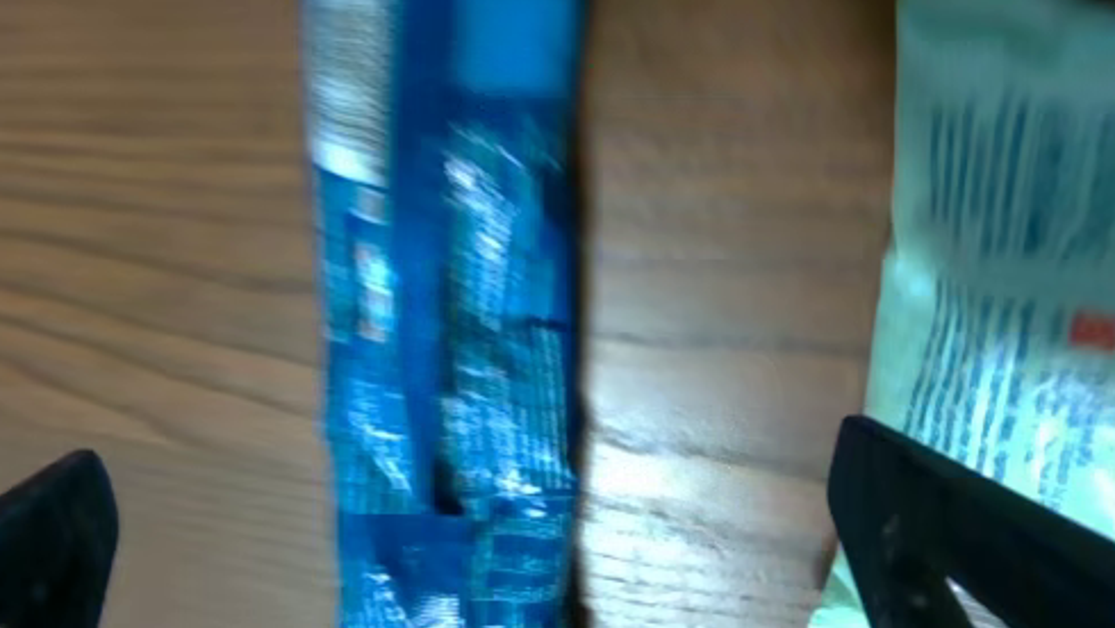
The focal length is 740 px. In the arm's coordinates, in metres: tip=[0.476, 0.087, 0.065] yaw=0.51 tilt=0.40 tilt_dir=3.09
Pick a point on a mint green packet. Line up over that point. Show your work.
Mint green packet: pixel (1027, 381)
Where the gripper would land: (549, 342)
Offset right in the image ≈ 0.073 m
Offset up in the image ≈ 0.010 m (measured in the arm's xy plane; from this camera angle, the point appears below the landing spot)
Image right, in the arm's axes = (cos(yaw), sin(yaw)) = (cos(0.51), sin(0.51)) = (0.873, 0.488)
Image up, in the arm's axes = (-sin(yaw), cos(yaw)) = (-0.488, 0.873)
Move = offset right × image right + offset up × image up = 0.073 × (0.873, 0.488) + 0.010 × (-0.488, 0.873) = (0.059, 0.044) m
New position = tip + move = (0.476, 0.087) + (0.059, 0.044) = (0.535, 0.131) m
Distance to move = √(0.059² + 0.044²) = 0.074 m
Lined up before the move (within 0.02 m)? 0.074 ≥ 0.02, so no
